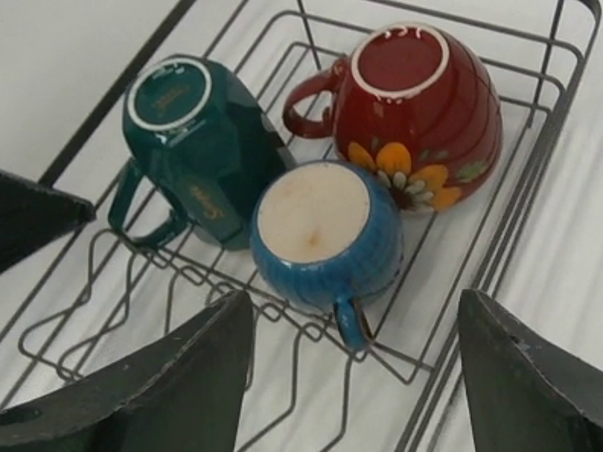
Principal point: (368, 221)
Assuming camera axes x right, y down, z forward, what's the position vector of the teal mug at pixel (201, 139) with respect to the gripper fingertips, in cm?
(-8.3, -6.3, 16.3)

